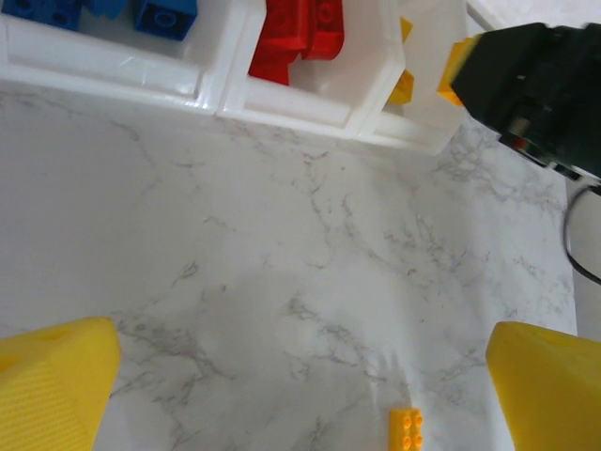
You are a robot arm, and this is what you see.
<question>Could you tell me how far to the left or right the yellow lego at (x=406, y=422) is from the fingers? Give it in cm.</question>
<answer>right by 9 centimeters</answer>
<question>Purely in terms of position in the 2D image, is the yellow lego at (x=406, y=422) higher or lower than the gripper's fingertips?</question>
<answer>lower</answer>
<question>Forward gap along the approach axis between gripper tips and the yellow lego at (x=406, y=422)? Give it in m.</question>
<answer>0.13 meters</answer>
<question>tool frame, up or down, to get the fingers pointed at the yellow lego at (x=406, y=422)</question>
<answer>down</answer>
